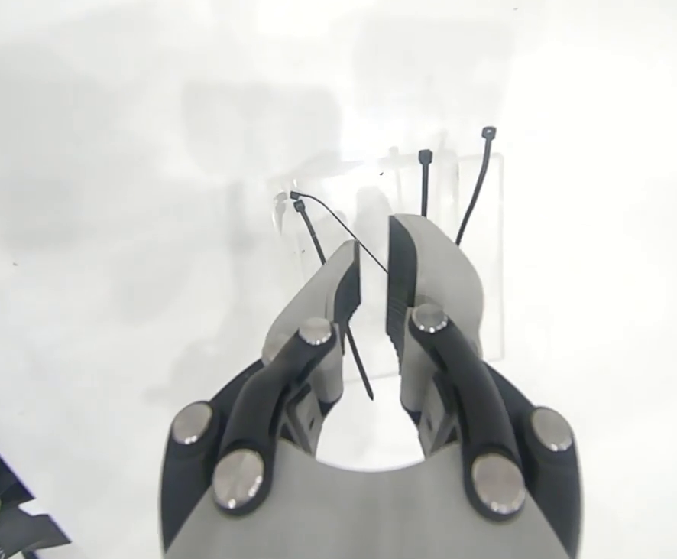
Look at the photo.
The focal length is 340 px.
- Checking: how far is the spot at pixel (36, 130) from my camera right now? [millimeters] A rough figure will do. Reply in plain English.
- The distance from the camera to the spot at pixel (36, 130) is 155 millimeters.
- I want the depth gap: how far behind the spot at pixel (628, 203) is the spot at pixel (615, 542)? [millimeters] A rough figure will do. Reply in plain English.
- Relative to the camera, the spot at pixel (615, 542) is deeper than the spot at pixel (628, 203) by 78 millimeters.
- How much distance separates the camera from the spot at pixel (396, 14)? [millimeters] A rough figure will do. Reply in plain English.
- The range from the camera to the spot at pixel (396, 14) is 140 millimeters.
- Tell me the distance between the camera and the spot at pixel (15, 339). [millimeters] A rough figure will do. Reply in plain English.
- In camera coordinates, the spot at pixel (15, 339) has a depth of 187 millimeters.
